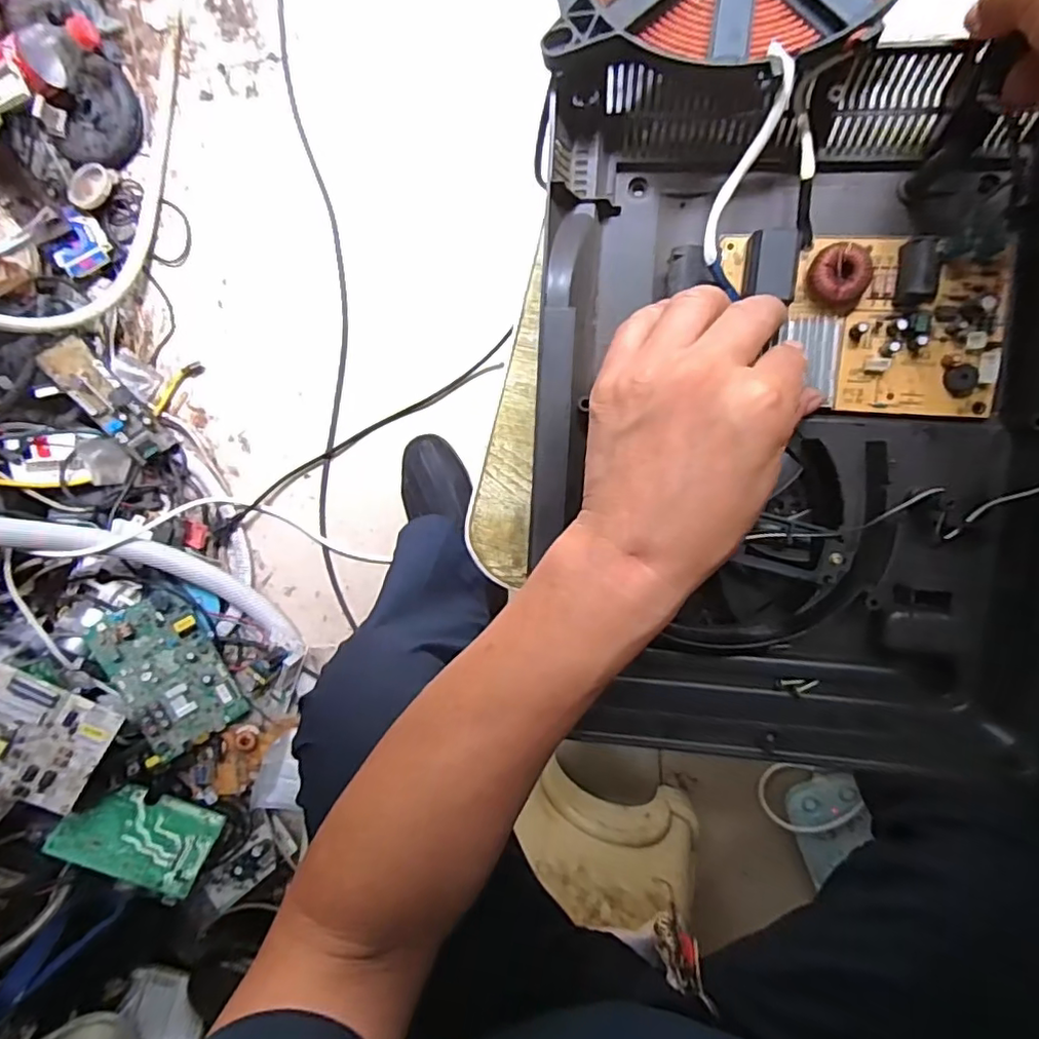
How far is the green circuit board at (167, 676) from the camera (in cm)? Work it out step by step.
Endpoints: (122, 608), (205, 740)
True span ≈ 21.7 cm
Span in pixels = √((205 − 122)² + (740 − 608)²) = 156 px
Focal length ≈ 600 px
Depth = focal length × true span ÷ span in pixels = 600 × 21.7 ÷ 156 = 83.5 cm
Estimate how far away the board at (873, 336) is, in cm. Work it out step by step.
Endpoints: (721, 264), (1011, 278)
True span ≈ 15.2 cm
Span in pixels = √((1011 − 721)² + (278 − 264)²) = 290 px
Depth = focal length × true span ÷ span in pixels = 600 × 15.2 ÷ 290 = 31.4 cm
